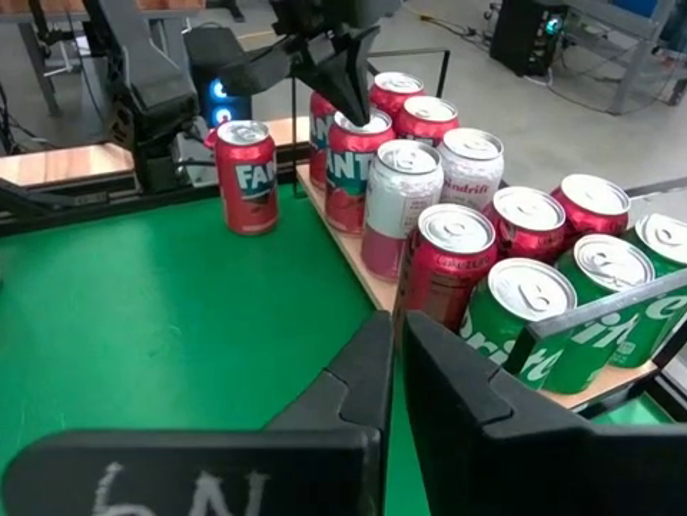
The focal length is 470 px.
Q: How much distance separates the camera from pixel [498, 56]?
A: I'd estimate 3370 mm.
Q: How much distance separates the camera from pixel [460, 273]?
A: I'd estimate 311 mm.
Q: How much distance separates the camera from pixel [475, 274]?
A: I'd estimate 314 mm.
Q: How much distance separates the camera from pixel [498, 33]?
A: I'd estimate 3309 mm.
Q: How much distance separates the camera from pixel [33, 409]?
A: I'd estimate 384 mm.
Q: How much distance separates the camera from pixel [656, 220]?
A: I'd estimate 336 mm.
